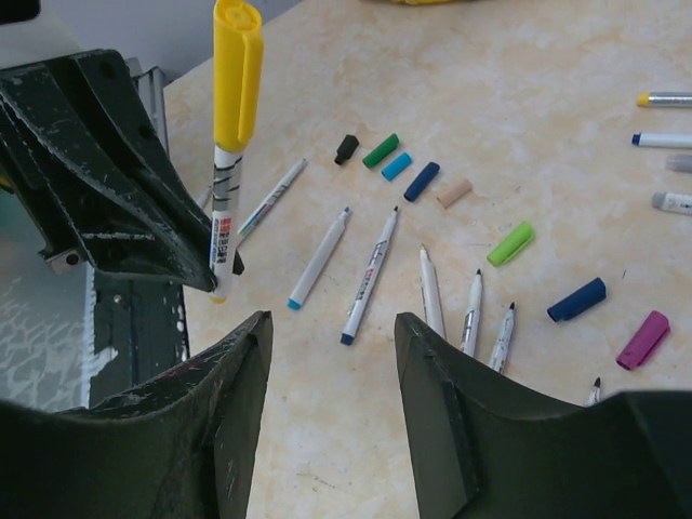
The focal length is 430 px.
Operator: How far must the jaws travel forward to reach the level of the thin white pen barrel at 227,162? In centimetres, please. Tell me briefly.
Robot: Around 3.2 cm forward.
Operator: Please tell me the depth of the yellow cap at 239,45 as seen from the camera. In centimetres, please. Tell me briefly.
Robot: Close to 10.5 cm.
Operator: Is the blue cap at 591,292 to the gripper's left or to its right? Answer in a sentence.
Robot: Pretty sure it's right.
